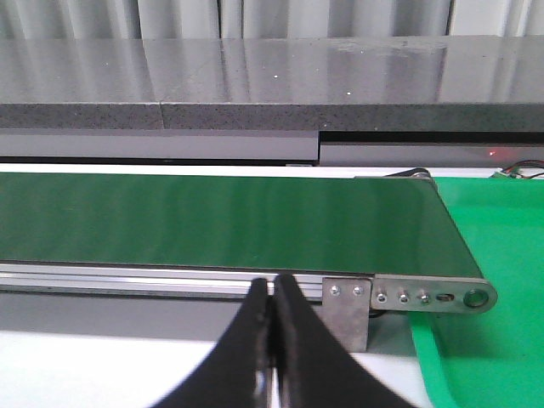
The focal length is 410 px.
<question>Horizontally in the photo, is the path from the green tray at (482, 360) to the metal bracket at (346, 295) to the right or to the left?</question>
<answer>left</answer>
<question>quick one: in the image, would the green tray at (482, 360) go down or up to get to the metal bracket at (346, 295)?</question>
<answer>up</answer>
